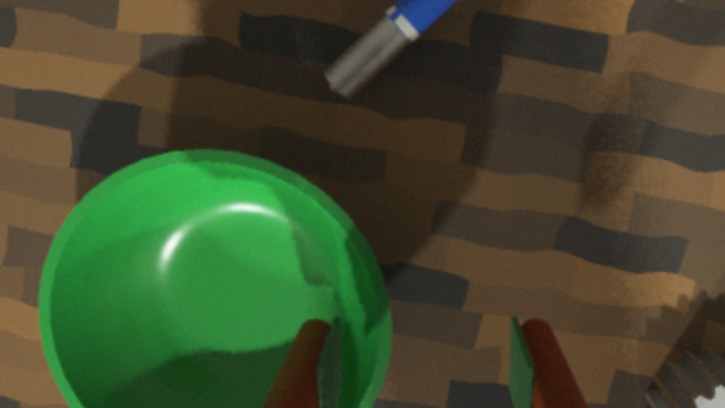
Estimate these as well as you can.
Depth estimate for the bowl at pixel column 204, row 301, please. 0.156m
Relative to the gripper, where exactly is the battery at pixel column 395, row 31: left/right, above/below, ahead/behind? 0.008m to the left, 0.081m up, 0.016m forward
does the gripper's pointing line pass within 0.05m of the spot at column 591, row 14 nope
